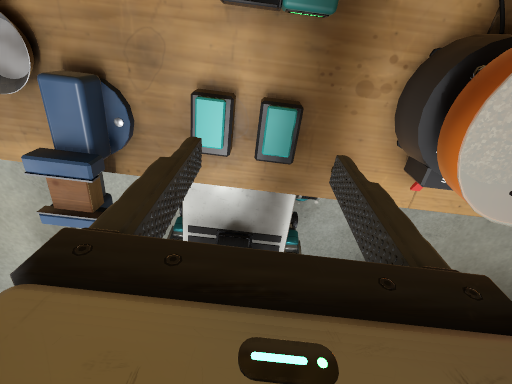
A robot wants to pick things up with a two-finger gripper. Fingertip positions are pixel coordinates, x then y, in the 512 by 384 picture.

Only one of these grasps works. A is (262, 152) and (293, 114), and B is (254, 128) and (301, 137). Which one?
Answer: B

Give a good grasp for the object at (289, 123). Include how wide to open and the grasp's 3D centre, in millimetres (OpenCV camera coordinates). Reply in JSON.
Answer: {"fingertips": [[253, 129], [302, 135]], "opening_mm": 90, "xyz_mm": [40, -108, 491]}

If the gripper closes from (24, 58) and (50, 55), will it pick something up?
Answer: Yes

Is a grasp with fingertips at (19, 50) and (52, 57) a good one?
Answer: Yes

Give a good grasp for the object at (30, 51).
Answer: [[13, 44], [51, 45]]

